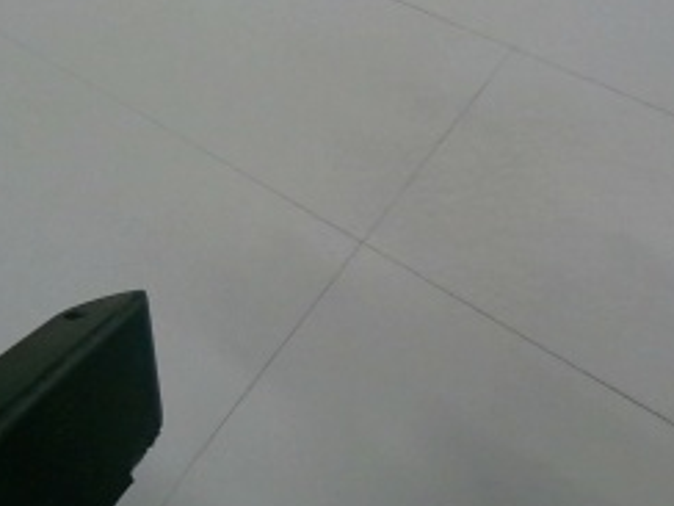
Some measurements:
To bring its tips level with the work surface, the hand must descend six centimetres.
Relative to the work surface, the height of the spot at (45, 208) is zero centimetres.
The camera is seventeen centimetres above the work surface.
